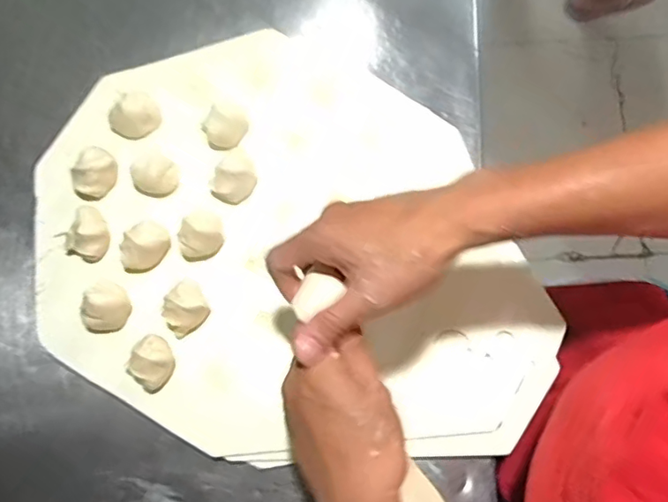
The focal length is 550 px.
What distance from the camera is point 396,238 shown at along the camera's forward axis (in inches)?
13.95

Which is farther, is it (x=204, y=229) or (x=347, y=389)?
(x=204, y=229)

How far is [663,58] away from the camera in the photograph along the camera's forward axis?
144.5 cm

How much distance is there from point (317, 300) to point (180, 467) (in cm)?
25.7

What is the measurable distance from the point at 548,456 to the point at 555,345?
0.164m

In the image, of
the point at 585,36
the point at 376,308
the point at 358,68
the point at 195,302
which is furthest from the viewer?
the point at 585,36

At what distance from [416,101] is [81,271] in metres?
0.392

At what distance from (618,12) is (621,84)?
0.615 feet

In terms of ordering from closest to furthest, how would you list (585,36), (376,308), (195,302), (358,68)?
(376,308)
(195,302)
(358,68)
(585,36)

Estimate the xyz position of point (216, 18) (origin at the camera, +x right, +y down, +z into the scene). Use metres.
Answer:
(-0.136, -0.270, 0.640)

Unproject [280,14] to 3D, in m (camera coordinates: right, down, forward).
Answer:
(-0.062, -0.273, 0.638)

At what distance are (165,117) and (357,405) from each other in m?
0.378

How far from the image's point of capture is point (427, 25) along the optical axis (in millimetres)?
624

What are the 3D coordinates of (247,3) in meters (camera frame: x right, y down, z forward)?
(-0.100, -0.284, 0.637)

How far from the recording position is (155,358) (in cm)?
49.9

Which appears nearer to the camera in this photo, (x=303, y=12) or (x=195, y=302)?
(x=195, y=302)

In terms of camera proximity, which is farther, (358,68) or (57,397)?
(358,68)

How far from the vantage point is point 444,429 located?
0.522m

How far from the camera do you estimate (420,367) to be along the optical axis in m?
0.533

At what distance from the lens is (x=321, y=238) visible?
37.3 centimetres

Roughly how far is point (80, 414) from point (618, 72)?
4.867 feet

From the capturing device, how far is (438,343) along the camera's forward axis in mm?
536

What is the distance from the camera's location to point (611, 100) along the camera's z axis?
1459mm
